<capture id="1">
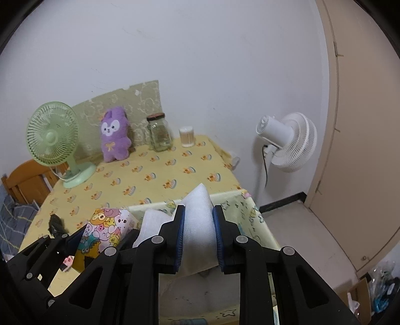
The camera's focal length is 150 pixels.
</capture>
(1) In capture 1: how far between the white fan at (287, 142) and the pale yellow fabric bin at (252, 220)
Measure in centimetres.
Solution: The direct distance between the white fan at (287, 142) and the pale yellow fabric bin at (252, 220) works out to 55.0 centimeters.
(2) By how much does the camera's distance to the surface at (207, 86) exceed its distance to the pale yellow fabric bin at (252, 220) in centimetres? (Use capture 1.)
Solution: The surface at (207, 86) is farther from the camera than the pale yellow fabric bin at (252, 220) by 42.4 centimeters.
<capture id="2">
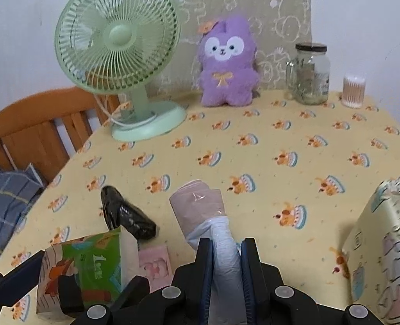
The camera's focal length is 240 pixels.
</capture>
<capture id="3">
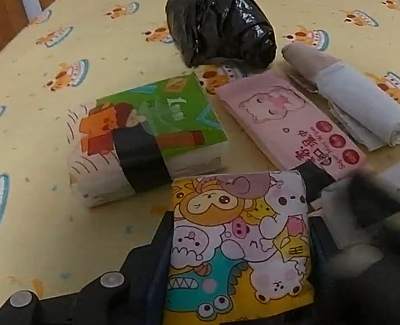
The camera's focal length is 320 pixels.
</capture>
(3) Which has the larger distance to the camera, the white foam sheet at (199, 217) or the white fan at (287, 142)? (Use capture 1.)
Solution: Of the white foam sheet at (199, 217) and the white fan at (287, 142), the one farther from the camera is the white fan.
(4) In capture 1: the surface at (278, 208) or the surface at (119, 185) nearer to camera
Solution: In the comparison between the surface at (278, 208) and the surface at (119, 185), the closer to the camera is the surface at (119, 185).
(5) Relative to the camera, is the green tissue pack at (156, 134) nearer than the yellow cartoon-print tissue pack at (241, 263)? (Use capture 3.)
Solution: No.
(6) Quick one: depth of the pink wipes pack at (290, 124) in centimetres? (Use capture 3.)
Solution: Relative to the camera, the pink wipes pack at (290, 124) sits at a depth of 15.3 centimeters.
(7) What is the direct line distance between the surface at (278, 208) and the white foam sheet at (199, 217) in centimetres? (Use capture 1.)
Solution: The straight-line distance between the surface at (278, 208) and the white foam sheet at (199, 217) is 129.5 centimeters.
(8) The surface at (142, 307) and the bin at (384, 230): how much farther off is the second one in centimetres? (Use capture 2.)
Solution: Relative to the surface at (142, 307), the bin at (384, 230) is further back by 4.6 centimeters.
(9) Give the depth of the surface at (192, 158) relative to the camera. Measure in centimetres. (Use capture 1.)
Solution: The surface at (192, 158) has a depth from the camera of 50.9 centimeters.
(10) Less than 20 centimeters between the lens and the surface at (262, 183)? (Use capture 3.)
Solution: Yes.
